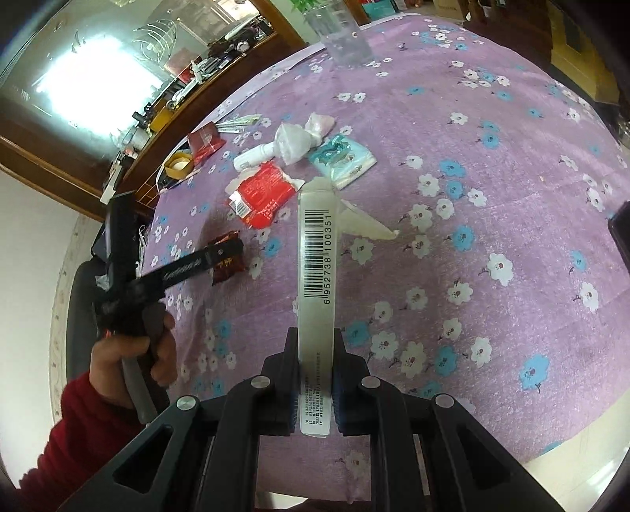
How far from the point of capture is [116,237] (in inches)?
6.30

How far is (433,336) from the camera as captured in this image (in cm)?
16.7

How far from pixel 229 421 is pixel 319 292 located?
0.178ft

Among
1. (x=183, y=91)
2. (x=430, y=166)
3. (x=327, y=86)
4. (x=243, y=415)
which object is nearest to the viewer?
(x=243, y=415)

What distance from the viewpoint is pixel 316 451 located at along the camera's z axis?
17.5cm

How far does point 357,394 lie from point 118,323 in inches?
7.79

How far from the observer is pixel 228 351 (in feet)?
0.886

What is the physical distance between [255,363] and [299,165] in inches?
10.24

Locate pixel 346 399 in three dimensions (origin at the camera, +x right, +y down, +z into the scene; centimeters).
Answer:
(1.2, 4.4, 7.4)

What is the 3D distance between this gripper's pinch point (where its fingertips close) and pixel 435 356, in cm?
10.5

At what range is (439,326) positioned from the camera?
0.167 metres

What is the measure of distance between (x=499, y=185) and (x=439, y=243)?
0.091 m

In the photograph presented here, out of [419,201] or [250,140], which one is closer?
[419,201]

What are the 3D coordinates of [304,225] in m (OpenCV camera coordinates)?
(-0.002, -0.017, 0.085)

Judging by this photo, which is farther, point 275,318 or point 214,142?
point 214,142

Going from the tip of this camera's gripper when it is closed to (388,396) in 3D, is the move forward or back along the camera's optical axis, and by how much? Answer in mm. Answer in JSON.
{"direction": "back", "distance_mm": 59}

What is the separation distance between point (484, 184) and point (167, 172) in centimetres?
61.7

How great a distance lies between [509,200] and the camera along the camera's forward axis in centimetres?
15.8

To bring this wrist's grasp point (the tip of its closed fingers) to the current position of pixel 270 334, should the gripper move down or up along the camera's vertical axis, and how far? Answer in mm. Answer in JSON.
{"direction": "down", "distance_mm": 30}

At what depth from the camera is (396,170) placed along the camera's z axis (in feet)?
0.751

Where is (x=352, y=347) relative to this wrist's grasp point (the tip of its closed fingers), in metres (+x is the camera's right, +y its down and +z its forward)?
(0.035, 0.029, 0.070)

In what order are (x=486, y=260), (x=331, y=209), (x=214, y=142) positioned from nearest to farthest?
(x=331, y=209) → (x=486, y=260) → (x=214, y=142)

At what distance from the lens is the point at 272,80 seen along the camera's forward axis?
0.489m

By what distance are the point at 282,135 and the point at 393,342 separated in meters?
0.261

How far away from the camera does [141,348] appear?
0.169 m

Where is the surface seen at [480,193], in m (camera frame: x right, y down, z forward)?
(0.158, -0.072, 0.175)

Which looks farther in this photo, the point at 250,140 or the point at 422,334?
the point at 250,140
